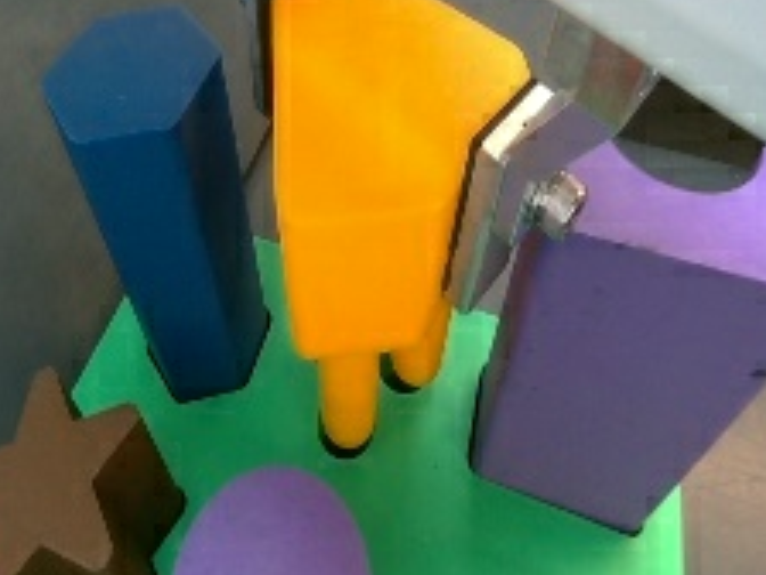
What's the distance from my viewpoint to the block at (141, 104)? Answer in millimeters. From where the picture was taken, the block at (141, 104) is about 142mm away.
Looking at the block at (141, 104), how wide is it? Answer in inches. The true width of the block at (141, 104) is 1.7in.
